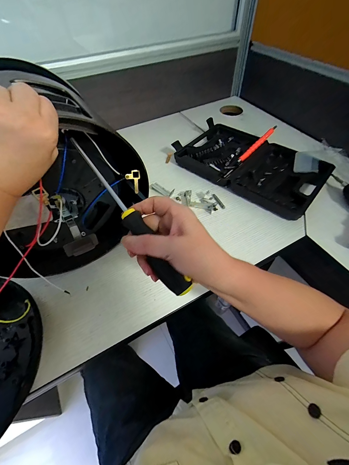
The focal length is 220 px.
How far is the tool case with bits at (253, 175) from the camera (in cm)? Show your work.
Opposite edges: (173, 142), (315, 197)
Real size ≈ 38.9 cm
Size in pixels = √((315 − 173)² + (197 − 142)²) = 152 px
Distance = focal length × real size ÷ size in pixels = 220 × 38.9 ÷ 152 = 56.3 cm
